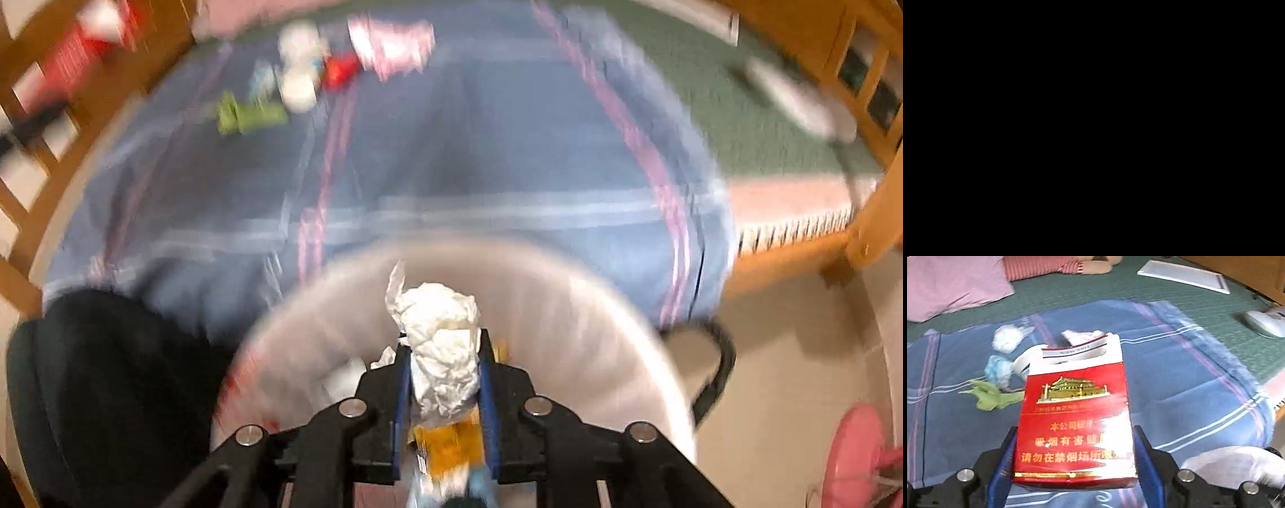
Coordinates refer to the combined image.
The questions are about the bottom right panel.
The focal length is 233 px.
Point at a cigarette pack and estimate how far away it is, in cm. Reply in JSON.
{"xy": [1075, 428], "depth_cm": 10.1}
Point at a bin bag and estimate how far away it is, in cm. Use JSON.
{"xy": [1228, 467], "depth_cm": 28.9}
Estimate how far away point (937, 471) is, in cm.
32.0
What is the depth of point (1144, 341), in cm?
60.3
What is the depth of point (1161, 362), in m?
0.530
